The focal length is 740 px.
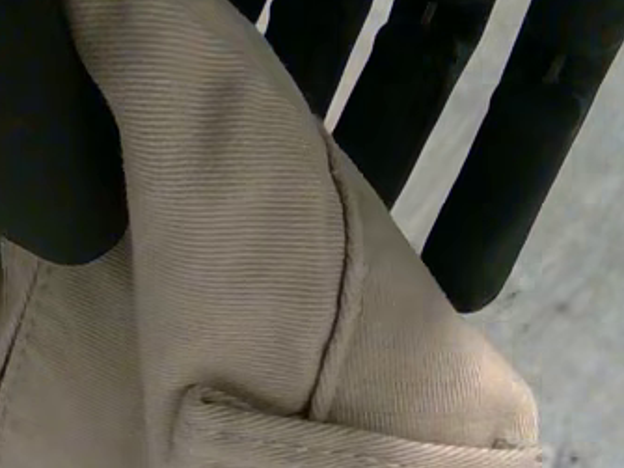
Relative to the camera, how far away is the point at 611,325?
1.885 ft

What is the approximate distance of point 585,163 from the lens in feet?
1.921

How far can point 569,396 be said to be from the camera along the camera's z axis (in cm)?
58.3

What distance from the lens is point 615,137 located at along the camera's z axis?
57.9 cm

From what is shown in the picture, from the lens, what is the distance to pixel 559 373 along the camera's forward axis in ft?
1.925

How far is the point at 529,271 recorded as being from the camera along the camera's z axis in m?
0.597
